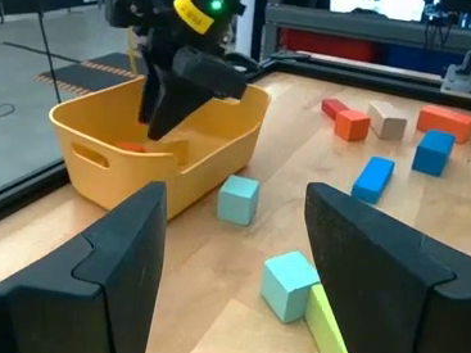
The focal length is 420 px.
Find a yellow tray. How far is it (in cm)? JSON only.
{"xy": [95, 111], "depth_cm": 42.5}
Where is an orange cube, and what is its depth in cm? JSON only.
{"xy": [352, 126], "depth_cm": 51.9}
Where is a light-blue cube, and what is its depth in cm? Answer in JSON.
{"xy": [289, 272], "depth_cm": 27.5}
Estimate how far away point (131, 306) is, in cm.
7.2
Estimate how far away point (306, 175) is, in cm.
44.9
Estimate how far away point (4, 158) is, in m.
2.276
